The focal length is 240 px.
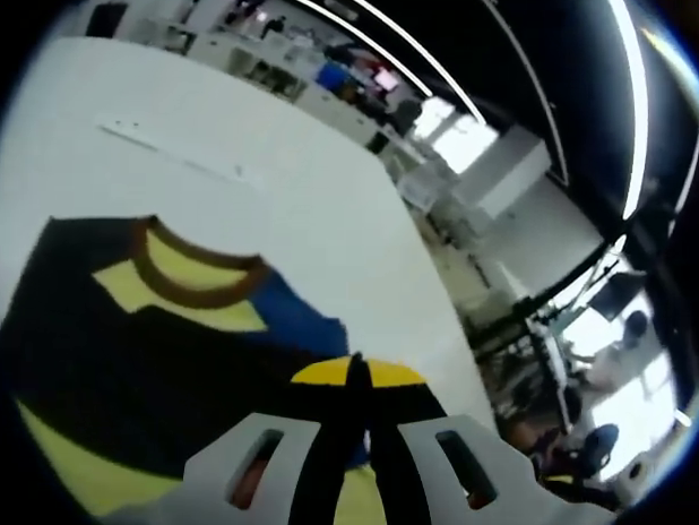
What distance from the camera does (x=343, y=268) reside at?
33.3 cm

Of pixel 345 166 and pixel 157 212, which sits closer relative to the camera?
pixel 157 212

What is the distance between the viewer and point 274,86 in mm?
3267

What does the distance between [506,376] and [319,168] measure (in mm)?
1929

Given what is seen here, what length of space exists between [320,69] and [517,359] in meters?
2.96

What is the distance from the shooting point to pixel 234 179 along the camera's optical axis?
0.964ft

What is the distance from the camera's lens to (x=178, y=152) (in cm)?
24.5

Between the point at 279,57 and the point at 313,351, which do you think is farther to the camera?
the point at 279,57

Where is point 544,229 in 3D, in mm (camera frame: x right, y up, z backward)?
(3632, 604, -3369)

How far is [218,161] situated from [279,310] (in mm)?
241

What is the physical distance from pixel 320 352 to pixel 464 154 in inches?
246.58

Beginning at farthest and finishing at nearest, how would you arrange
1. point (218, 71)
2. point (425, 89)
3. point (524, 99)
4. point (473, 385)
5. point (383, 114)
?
point (425, 89) > point (524, 99) > point (383, 114) > point (218, 71) > point (473, 385)

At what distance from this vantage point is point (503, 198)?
339.8 cm

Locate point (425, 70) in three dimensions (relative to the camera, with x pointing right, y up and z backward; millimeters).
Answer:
(2129, 5441, -4968)

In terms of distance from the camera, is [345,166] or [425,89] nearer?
[345,166]

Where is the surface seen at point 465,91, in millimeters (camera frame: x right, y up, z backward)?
(2692, 4011, -4089)

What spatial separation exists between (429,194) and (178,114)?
217.6 centimetres

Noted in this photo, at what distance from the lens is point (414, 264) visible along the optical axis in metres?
0.50

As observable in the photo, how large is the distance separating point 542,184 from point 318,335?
5.36 meters

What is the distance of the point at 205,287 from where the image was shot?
0.18 meters

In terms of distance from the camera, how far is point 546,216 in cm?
335.8

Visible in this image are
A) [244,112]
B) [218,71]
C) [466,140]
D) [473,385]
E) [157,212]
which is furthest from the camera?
[466,140]

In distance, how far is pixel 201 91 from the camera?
38.2 centimetres
